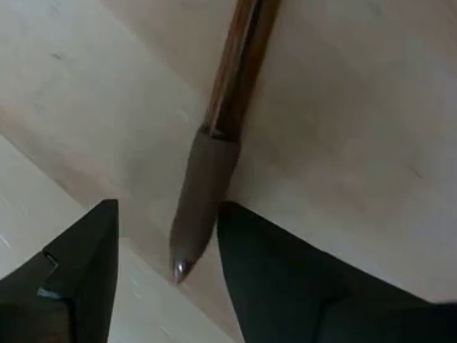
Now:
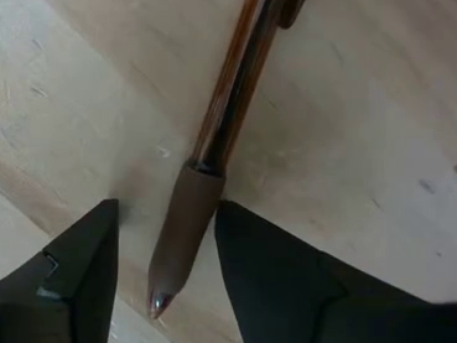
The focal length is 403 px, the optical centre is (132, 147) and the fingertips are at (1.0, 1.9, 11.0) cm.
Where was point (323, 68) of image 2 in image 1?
[352, 21]
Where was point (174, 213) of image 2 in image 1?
[191, 179]
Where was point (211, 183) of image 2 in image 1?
[226, 149]
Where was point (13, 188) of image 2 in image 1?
[38, 152]
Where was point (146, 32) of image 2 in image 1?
out of view
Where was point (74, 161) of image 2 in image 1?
[96, 125]
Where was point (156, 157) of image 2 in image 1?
[175, 121]
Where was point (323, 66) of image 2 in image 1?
[352, 18]
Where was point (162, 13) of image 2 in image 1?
out of view
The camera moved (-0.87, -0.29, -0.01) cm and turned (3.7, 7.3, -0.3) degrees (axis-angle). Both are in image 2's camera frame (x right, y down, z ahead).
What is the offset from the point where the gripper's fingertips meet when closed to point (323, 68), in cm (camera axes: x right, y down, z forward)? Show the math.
Same point in image 1: (352, 21)
Lens distortion: small
With the camera's turn undone = (352, 21) rotated by (-3.7, -7.3, 0.3) degrees = (287, 56)
Parallax in x = 287 - 323 = -36 px
Pixels from centre = 287 - 132 = 155 px
Depth = (focal length * move right - pixels from centre * move ahead) / parallax = (403 * (-0.87) - 155 * (-0.01)) / (-36) = (-350.61 - (-1.55)) / (-36) = -349.06 / (-36) = 9.7 cm
Right of the camera = (x - centre x) * depth / focal length = (323 - 132) * 9.7 / 403 = 4.6 cm
Down from the camera = (y - centre y) * depth / focal length = (68 - 147) * 9.7 / 403 = -1.9 cm
From the fingertips = (right, down, depth) - fingertips = (4.6, -1.9, 9.7) - (1.0, 1.9, 11.0) = (3.6, -3.8, -1.3) cm
Between the fingers? no
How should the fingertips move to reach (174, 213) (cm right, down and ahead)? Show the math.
Same point in image 1: (191, 179)
Lens distortion: small
With the camera's turn undone = (191, 179) rotated by (-3.7, -7.3, 0.3) degrees = (139, 205)
Parallax in x = 139 - 174 = -35 px
Pixels from centre = 139 - 132 = 7 px
Depth = (focal length * move right - pixels from centre * move ahead) / parallax = (403 * (-0.87) - 7 * (-0.01)) / (-35) = (-350.61 - (-0.07)) / (-35) = -350.54 / (-35) = 10.0 cm
Right of the camera = (x - centre x) * depth / focal length = (174 - 132) * 10.0 / 403 = 1.0 cm
Down from the camera = (y - centre y) * depth / focal length = (213 - 147) * 10.0 / 403 = 1.6 cm
From the fingertips = (right, down, depth) - fingertips = (1.0, 1.6, 10.0) - (1.0, 1.9, 11.0) = (0.0, -0.3, -1.0) cm
Between the fingers? yes
